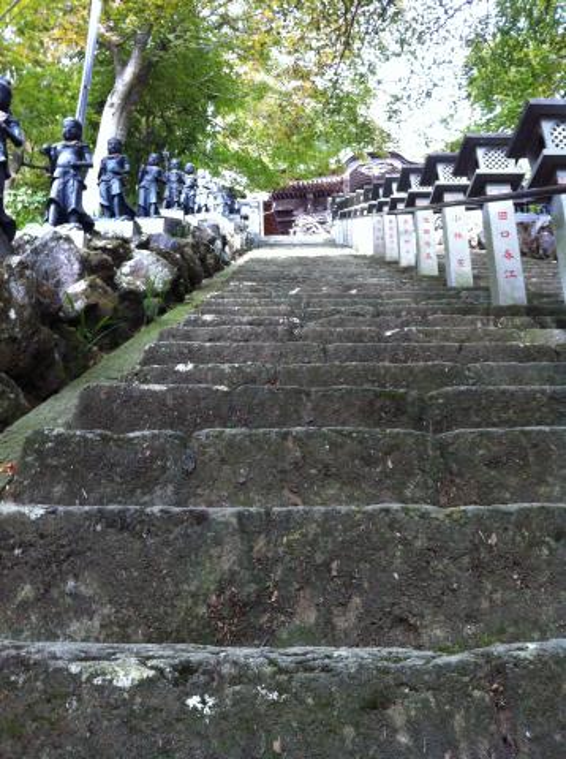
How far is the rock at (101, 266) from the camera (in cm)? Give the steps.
Opposite edges: (85, 251), (113, 283)
Actual span ~ 30.4 cm
Span in the image = sqrt((113 - 85)**2 + (283 - 251)**2) = 43 px
Focal length ~ 590 px
Distance = focal length * actual span / span in the image = 590 * 30.4 / 43 = 417.1 cm
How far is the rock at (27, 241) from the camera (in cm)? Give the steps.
Opposite edges: (14, 254), (44, 225)
Actual span ~ 31.5 cm
Span in the image = sqrt((44 - 14)**2 + (254 - 225)**2) = 42 px
Distance = focal length * actual span / span in the image = 590 * 31.5 / 42 = 442.5 cm
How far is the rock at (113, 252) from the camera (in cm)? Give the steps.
Opposite edges: (92, 236), (127, 260)
Actual span ~ 33.2 cm
Span in the image = sqrt((127 - 92)**2 + (260 - 236)**2) = 42 px
Distance = focal length * actual span / span in the image = 590 * 33.2 / 42 = 466.4 cm
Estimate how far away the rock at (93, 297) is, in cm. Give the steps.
Opposite edges: (62, 297), (117, 297)
Actual span ~ 33.8 cm
Span in the image = 117 - 62 = 55 px
Distance = focal length * actual span / span in the image = 590 * 33.8 / 55 = 362.6 cm
